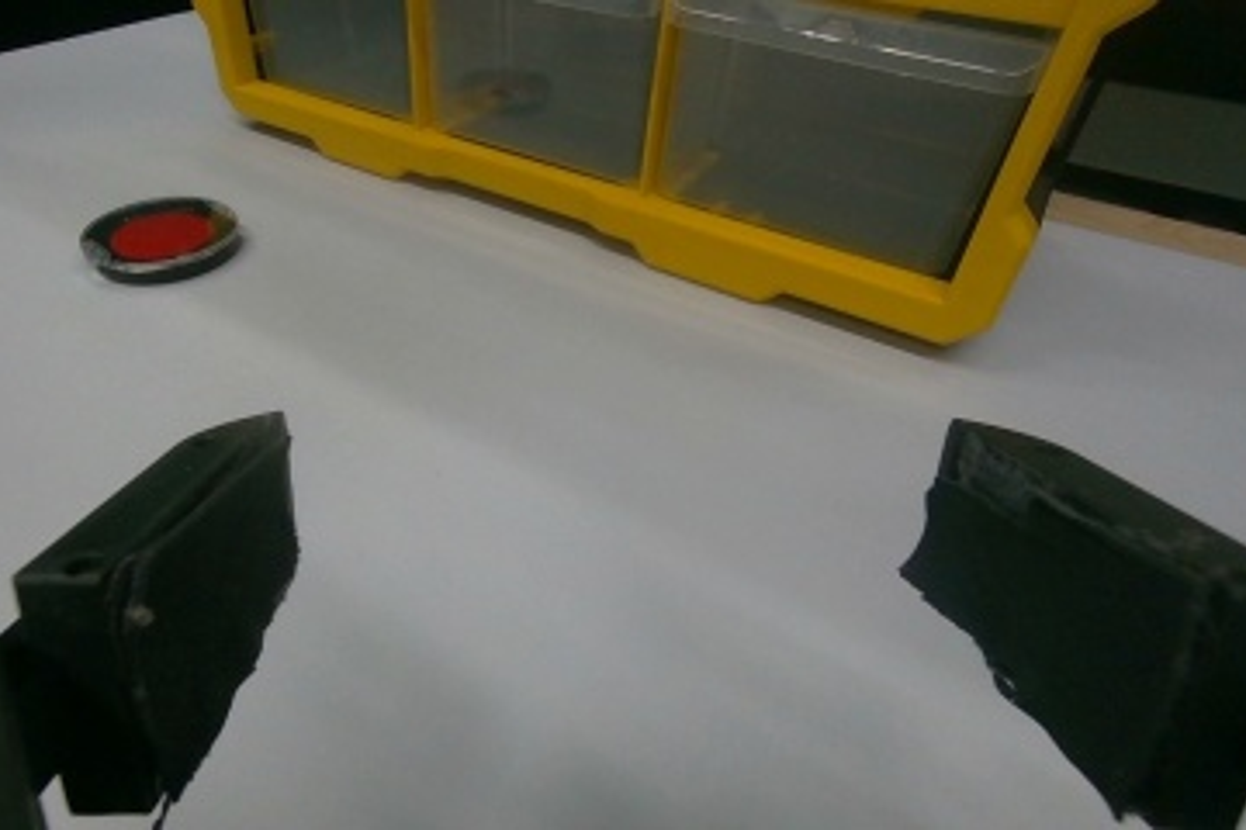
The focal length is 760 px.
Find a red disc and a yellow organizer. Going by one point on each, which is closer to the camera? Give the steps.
Red disc: pixel (157, 236), depth ≈ 30.9 cm
Yellow organizer: pixel (801, 143), depth ≈ 26.6 cm
Comparison: 26.6 < 30.9
Answer: yellow organizer
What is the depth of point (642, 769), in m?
0.158
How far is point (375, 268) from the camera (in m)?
0.310
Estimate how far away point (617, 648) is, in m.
0.180
